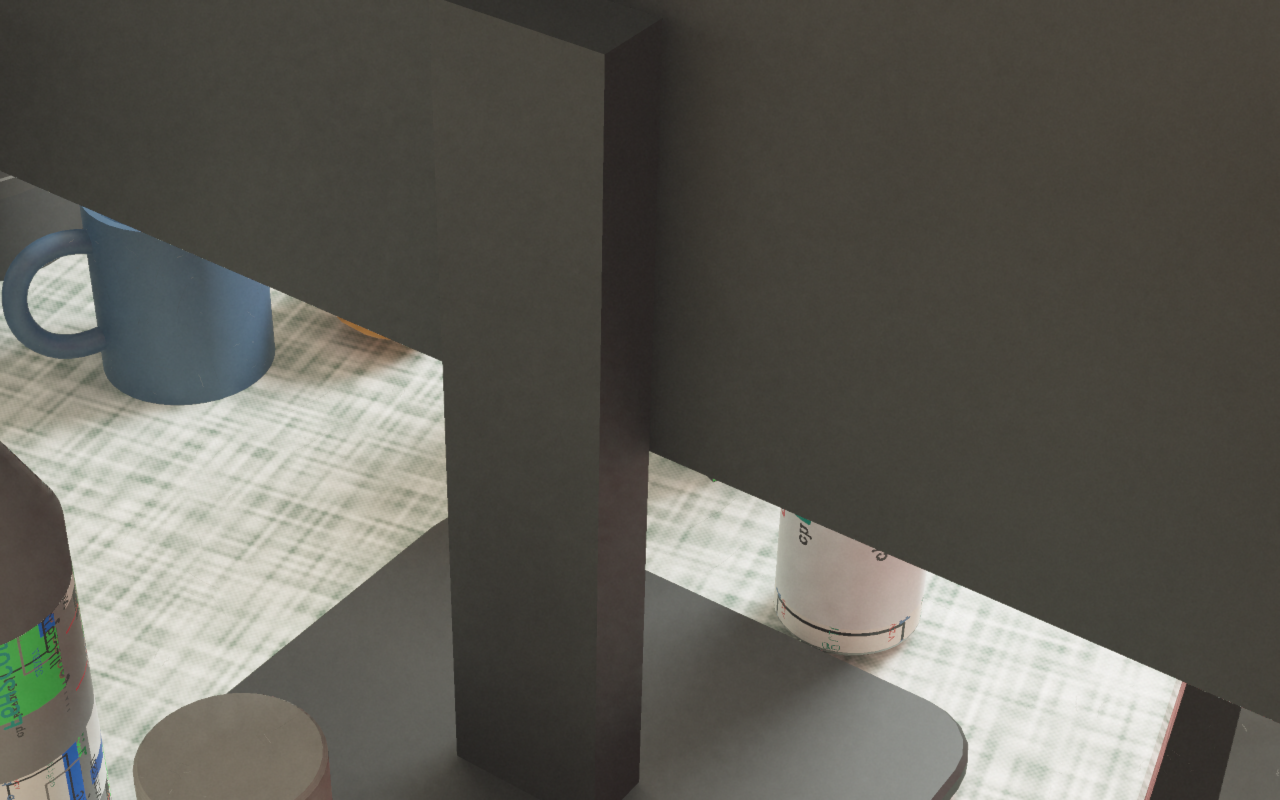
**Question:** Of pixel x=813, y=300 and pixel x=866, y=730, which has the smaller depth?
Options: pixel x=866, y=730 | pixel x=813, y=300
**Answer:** pixel x=813, y=300

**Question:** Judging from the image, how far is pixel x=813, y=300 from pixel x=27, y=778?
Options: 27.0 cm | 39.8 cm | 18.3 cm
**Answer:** 27.0 cm

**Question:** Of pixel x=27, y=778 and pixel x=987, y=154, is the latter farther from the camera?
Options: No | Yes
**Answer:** No

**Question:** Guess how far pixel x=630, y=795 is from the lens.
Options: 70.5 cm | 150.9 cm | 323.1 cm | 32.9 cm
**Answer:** 70.5 cm

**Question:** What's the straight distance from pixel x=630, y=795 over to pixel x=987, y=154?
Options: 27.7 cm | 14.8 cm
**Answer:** 27.7 cm

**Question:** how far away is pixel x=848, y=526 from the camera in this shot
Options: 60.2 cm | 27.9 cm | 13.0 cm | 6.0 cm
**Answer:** 60.2 cm

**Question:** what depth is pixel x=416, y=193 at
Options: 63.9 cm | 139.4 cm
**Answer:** 63.9 cm

